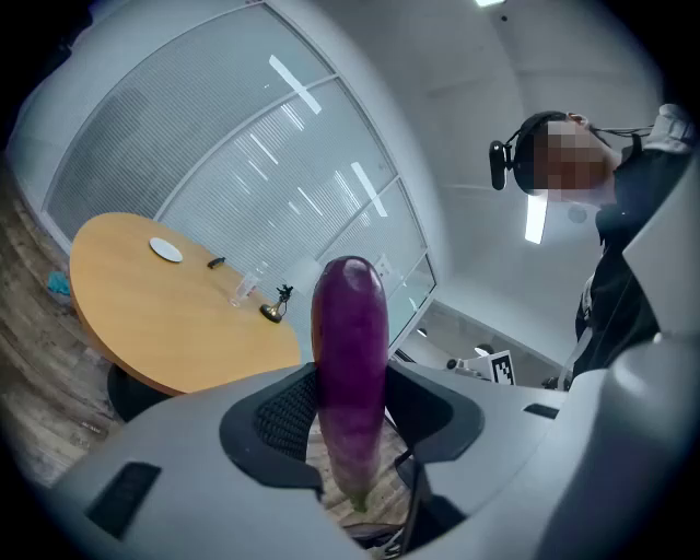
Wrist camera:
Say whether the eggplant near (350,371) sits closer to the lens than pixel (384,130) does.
yes
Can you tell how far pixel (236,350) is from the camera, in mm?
415
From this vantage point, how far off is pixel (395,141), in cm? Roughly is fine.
141
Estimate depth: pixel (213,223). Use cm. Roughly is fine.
88
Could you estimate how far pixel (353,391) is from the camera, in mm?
97
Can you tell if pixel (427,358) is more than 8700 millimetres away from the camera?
no
